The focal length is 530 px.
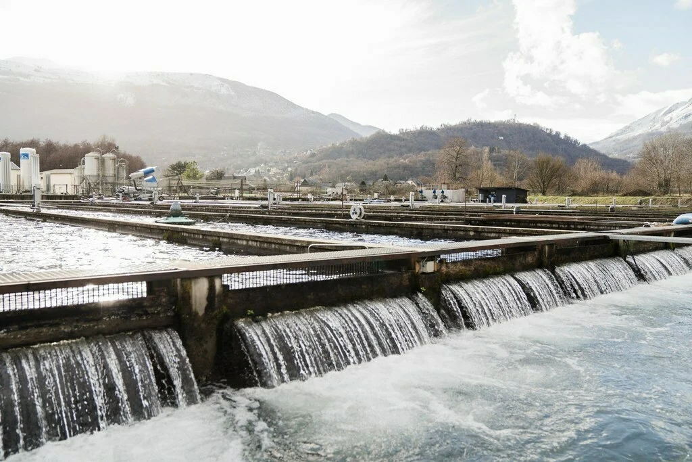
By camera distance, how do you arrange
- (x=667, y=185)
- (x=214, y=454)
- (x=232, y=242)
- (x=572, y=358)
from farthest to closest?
(x=667, y=185), (x=232, y=242), (x=572, y=358), (x=214, y=454)

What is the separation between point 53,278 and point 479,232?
1319 centimetres

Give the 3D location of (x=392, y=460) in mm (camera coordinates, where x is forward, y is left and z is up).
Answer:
(4633, -408, -1992)

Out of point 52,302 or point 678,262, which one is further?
point 678,262

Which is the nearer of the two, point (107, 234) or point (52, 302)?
point (52, 302)

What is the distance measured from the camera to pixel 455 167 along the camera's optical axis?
7431cm

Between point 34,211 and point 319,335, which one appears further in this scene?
point 34,211

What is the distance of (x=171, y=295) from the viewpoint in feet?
19.7

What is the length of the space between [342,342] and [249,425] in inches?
76.2

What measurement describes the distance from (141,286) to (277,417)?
2567mm

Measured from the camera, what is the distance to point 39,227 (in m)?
20.8

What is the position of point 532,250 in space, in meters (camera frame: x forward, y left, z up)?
(11.38, -3.98, -0.42)

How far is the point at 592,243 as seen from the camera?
45.1ft

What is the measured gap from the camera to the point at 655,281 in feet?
43.2

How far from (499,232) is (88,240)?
1229 cm

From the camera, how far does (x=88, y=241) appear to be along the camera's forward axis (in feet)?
51.9

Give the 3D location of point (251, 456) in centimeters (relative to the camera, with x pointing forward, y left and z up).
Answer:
(465, 83, -197)

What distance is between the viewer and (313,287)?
728cm

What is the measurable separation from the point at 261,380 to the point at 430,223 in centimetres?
1282

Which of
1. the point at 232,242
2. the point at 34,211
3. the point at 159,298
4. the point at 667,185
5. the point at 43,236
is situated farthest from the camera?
the point at 667,185

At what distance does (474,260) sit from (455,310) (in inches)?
58.9

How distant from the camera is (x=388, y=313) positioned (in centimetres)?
770

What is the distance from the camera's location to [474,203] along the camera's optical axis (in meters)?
46.0
